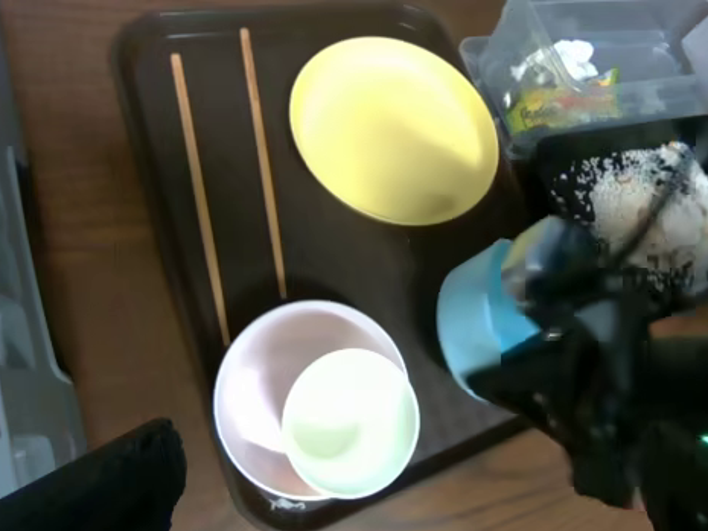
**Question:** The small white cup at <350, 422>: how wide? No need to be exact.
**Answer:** 7 cm

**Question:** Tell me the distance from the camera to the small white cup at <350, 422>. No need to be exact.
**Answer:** 27 cm

